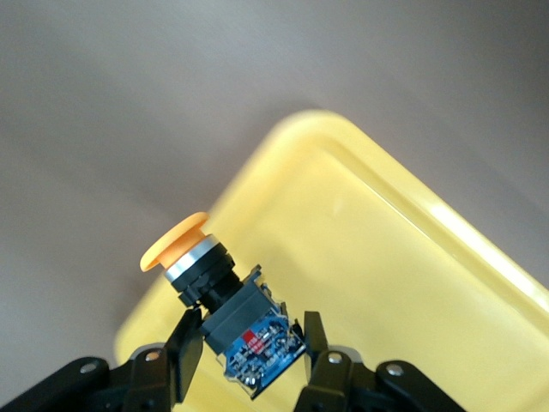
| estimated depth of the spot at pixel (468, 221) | 249 mm. |
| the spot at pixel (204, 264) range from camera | 154 mm. |
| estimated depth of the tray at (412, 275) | 261 mm. |
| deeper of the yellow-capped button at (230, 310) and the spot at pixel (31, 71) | The spot at pixel (31, 71). |
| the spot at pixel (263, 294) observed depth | 156 mm. |
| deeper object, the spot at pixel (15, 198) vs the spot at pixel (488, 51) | The spot at pixel (15, 198). |
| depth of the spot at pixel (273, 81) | 236 mm. |
